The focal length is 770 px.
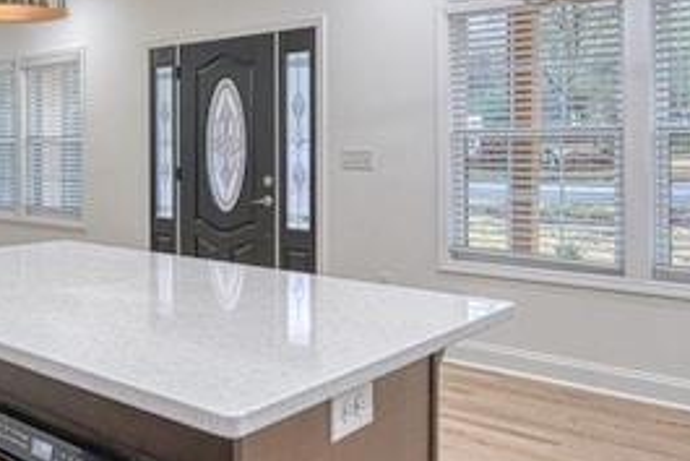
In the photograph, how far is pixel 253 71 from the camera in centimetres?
528

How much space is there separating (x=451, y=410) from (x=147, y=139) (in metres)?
3.16

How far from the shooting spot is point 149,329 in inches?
59.9

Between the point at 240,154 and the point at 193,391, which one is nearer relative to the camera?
the point at 193,391

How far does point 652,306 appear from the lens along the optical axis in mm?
4304

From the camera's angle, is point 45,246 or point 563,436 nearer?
point 45,246

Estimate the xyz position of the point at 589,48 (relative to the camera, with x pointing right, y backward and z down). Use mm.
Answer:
(1209, -4350, -959)

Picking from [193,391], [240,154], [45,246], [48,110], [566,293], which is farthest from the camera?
[48,110]

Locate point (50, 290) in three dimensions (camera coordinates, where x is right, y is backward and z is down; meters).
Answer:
(-0.74, -1.85, 0.15)

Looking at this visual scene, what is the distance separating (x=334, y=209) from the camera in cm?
506

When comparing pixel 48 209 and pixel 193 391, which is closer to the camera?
pixel 193 391

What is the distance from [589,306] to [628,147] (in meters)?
0.83

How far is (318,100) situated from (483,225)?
1261 millimetres

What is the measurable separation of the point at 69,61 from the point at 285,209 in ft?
8.83

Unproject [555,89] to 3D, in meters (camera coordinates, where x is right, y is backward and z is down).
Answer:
(1.06, -4.43, -0.76)

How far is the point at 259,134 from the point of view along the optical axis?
5297mm

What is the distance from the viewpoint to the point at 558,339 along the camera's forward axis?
4540mm

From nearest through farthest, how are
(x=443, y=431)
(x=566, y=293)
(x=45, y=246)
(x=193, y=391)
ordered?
(x=193, y=391)
(x=45, y=246)
(x=443, y=431)
(x=566, y=293)

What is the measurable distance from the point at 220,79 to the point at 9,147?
115 inches

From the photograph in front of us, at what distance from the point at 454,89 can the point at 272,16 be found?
4.47ft

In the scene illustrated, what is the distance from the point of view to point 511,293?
463cm

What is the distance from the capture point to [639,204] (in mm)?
4281

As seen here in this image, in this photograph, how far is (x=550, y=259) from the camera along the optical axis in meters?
4.58
